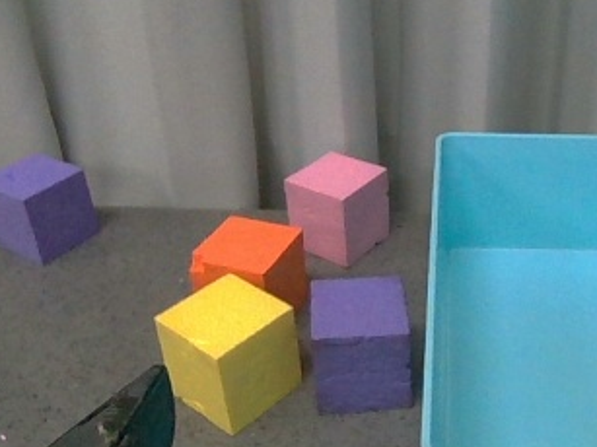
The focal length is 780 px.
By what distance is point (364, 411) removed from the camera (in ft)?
1.55

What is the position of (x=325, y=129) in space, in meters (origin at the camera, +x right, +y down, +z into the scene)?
(0.024, -0.081, 0.666)

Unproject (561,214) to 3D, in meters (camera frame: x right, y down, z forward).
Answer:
(0.209, -0.007, 0.596)

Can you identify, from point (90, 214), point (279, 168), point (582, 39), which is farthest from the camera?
point (279, 168)

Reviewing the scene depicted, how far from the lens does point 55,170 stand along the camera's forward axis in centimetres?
65.9

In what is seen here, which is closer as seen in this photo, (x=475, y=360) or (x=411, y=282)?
(x=475, y=360)

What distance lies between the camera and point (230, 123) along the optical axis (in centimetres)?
68.1

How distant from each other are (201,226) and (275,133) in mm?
106

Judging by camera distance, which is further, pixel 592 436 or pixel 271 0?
pixel 271 0

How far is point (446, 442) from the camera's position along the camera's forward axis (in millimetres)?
447

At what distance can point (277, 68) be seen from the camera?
2.209ft

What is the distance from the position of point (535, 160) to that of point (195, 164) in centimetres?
29.6

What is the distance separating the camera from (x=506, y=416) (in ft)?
1.51

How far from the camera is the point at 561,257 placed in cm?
59.9

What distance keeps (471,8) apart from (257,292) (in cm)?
30.0

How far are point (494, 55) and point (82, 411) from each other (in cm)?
40.5

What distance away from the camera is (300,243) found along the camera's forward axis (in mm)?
545

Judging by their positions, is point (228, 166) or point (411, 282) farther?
point (228, 166)

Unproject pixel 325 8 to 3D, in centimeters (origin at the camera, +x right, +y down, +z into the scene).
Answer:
(2.2, -16.9, 60.9)

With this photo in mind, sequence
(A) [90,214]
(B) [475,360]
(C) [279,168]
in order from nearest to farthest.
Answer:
1. (B) [475,360]
2. (A) [90,214]
3. (C) [279,168]

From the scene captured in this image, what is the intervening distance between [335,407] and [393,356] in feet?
0.17

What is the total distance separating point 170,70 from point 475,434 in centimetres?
38.3

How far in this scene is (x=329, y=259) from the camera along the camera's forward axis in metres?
0.63
